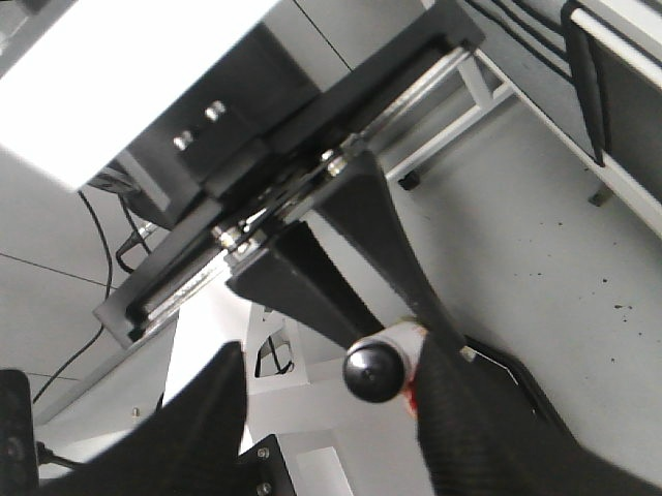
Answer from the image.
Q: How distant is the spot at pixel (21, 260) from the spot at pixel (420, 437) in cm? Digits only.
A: 128.6
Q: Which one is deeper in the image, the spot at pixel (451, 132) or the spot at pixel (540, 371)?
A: spot at pixel (451, 132)
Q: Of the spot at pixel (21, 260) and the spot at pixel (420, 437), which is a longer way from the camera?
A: spot at pixel (21, 260)
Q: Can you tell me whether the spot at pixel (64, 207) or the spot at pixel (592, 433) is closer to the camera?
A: spot at pixel (592, 433)
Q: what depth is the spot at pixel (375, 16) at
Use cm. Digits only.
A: 100.0
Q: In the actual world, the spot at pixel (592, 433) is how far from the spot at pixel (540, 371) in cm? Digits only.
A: 13.6
